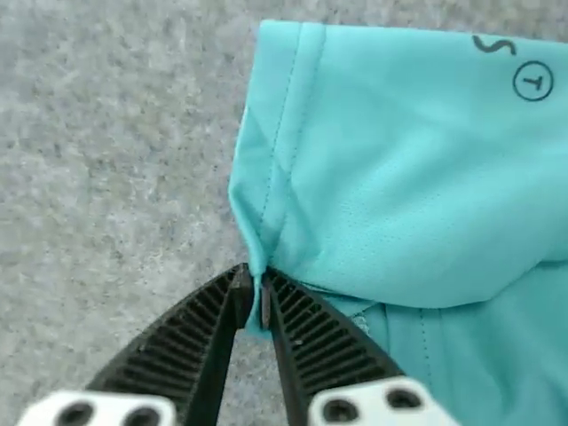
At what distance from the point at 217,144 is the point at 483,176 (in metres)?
0.081

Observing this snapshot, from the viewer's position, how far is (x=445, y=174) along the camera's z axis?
0.388 feet

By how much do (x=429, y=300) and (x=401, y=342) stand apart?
0.017 m

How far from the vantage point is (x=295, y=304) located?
10.7cm

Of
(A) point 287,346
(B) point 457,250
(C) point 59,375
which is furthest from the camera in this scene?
(C) point 59,375

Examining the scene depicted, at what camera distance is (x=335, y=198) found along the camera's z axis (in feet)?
0.409

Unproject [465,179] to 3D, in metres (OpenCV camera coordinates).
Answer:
(0.055, -0.009, 0.117)

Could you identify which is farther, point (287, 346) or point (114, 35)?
point (114, 35)

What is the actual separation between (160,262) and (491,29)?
0.424 feet

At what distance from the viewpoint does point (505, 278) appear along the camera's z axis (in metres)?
0.120

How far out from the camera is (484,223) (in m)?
0.115

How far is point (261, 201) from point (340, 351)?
5.3cm

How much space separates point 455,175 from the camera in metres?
0.118

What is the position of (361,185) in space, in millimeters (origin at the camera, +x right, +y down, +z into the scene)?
(27, -7, 123)

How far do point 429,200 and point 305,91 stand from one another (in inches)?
1.91

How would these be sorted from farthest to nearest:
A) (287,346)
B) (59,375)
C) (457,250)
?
1. (59,375)
2. (457,250)
3. (287,346)

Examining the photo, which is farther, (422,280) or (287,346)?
(422,280)

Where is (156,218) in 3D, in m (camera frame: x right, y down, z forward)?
(-0.039, 0.003, 0.134)

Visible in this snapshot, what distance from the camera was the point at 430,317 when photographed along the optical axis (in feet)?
0.417

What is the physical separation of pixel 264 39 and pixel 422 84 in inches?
1.94

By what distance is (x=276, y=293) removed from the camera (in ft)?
0.373

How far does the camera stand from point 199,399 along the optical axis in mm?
81
